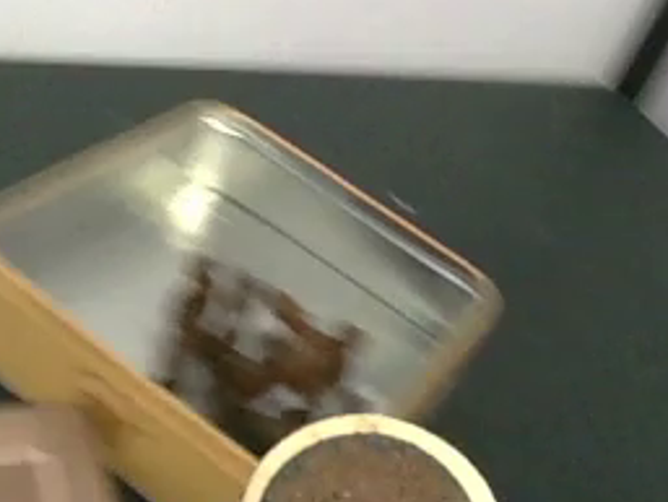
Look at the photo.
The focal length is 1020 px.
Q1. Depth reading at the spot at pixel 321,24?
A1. About 73.2cm

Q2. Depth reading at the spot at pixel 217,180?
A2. About 55.8cm

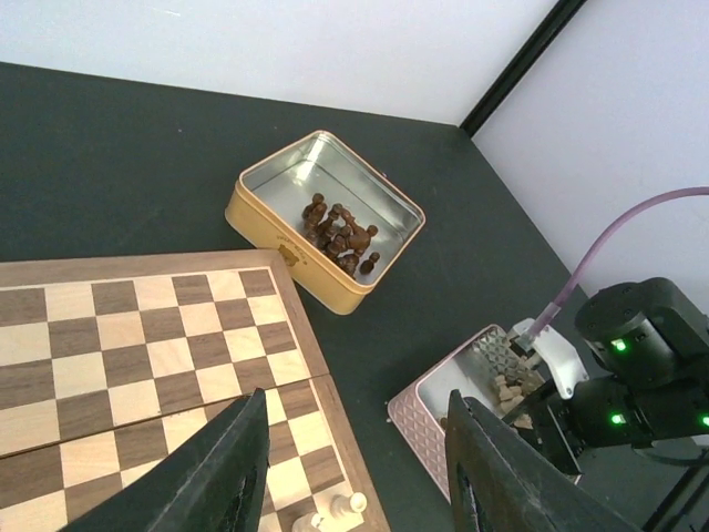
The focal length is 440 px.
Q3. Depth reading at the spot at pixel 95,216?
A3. About 40.5cm

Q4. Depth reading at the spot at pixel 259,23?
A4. About 56.9cm

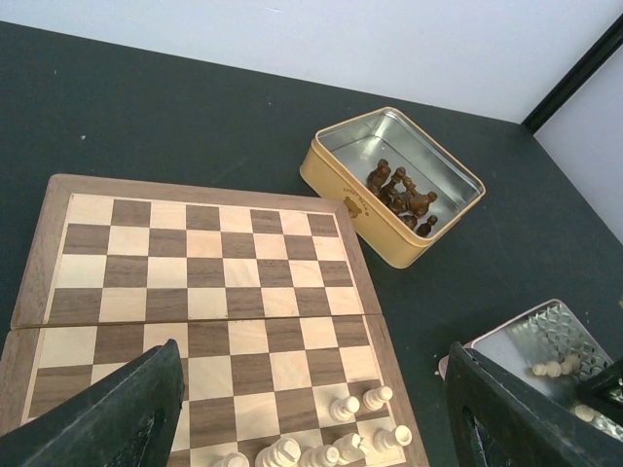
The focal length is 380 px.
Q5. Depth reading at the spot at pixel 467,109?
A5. About 80.1cm

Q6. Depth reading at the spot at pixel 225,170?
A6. About 43.7cm

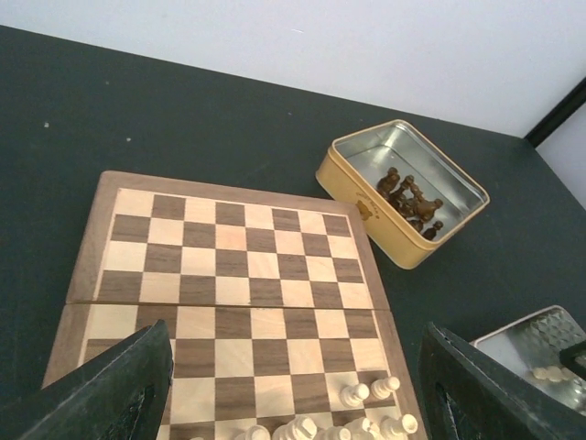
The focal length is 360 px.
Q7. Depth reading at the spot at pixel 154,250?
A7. About 32.0cm

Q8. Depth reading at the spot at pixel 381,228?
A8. About 43.6cm

